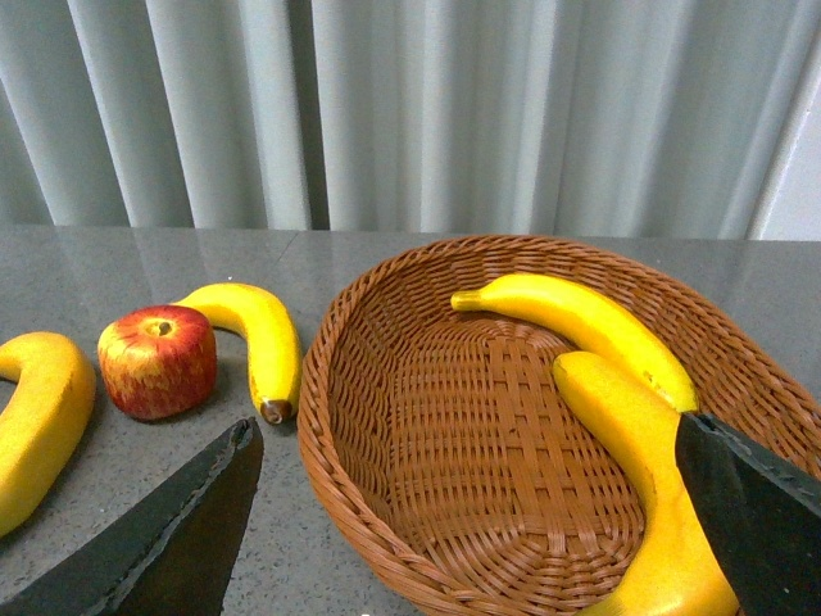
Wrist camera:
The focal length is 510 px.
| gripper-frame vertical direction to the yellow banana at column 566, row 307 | Down |
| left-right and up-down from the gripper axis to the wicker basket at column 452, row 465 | Right by 1.4 cm and down by 14.6 cm |
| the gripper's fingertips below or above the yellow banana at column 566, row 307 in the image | Below |
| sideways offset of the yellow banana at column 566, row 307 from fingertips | Right by 10.6 cm |
